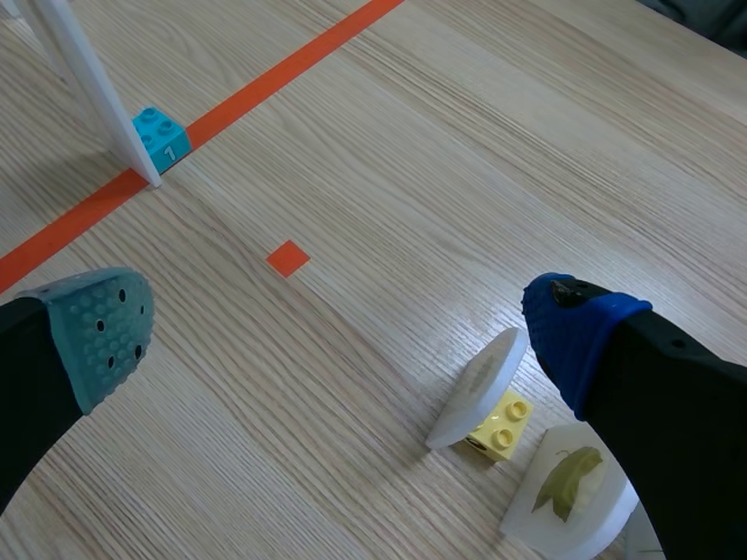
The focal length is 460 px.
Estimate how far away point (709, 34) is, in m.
0.409
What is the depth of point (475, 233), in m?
0.299
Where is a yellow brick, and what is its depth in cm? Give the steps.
Location: (496, 436)
Endpoints: (484, 452), (521, 397)
Apparent size = √((521 − 484)² + (452 − 397)²) = 66 px
Real size ≈ 3.4 cm
Distance = focal length × real size / apparent size = 460 × 3.4 / 66 = 23.7 cm
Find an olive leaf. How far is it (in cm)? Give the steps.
Location: (562, 484)
Endpoints: (552, 506), (587, 447)
Apparent size = √((587 − 552)² + (506 − 447)²) = 69 px
Real size ≈ 3.0 cm
Distance = focal length × real size / apparent size = 460 × 3.0 / 69 = 20.0 cm
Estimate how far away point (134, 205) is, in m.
0.290
